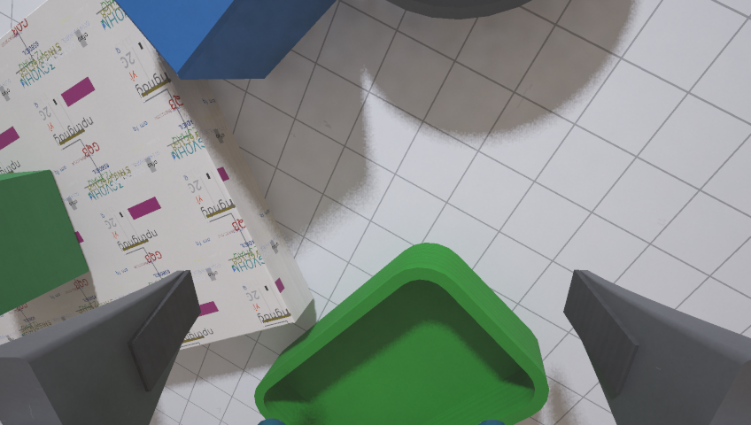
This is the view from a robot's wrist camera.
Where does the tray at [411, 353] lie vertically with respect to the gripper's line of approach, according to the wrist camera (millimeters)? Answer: A correction of 69mm down.
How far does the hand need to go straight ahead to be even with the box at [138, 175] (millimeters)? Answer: Around 61mm forward.
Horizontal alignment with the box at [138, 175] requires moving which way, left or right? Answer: Going by the photo, left.
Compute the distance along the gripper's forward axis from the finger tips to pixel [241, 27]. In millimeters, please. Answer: 32mm in the pointing direction.
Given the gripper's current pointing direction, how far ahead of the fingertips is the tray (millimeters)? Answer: Roughly 43mm ahead of the tips.
